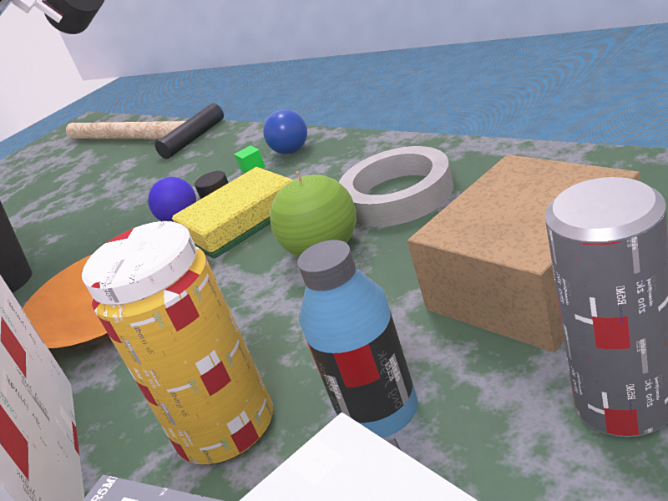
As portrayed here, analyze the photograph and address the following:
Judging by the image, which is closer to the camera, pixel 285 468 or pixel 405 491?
pixel 405 491

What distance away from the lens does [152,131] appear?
100.1 cm

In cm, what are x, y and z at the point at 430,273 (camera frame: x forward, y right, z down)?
(49.5, 6.6, 1.6)

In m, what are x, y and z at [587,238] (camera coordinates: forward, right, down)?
(0.320, 0.113, -0.005)

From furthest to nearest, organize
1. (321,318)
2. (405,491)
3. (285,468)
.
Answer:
(321,318), (285,468), (405,491)

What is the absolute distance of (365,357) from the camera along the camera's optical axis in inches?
15.82

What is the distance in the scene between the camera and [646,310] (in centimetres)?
33.6

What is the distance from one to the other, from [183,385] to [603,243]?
0.791 feet

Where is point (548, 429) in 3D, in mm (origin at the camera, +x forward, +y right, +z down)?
(404, 120, 100)

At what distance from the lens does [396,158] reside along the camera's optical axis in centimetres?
70.1

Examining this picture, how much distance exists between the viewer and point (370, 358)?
40.3 centimetres

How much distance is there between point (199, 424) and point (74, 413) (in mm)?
161

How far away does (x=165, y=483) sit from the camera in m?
0.454

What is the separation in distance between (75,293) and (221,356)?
1.058ft

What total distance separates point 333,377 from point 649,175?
338 millimetres

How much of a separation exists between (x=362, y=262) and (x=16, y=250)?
0.379 meters

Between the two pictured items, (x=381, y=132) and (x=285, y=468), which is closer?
(x=285, y=468)

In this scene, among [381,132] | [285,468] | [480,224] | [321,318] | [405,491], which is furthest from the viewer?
[381,132]

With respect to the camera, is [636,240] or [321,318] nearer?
[636,240]

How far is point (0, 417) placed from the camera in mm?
381

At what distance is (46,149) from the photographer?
3.743 ft

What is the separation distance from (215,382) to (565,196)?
0.222 m

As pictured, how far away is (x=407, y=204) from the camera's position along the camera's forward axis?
626 mm
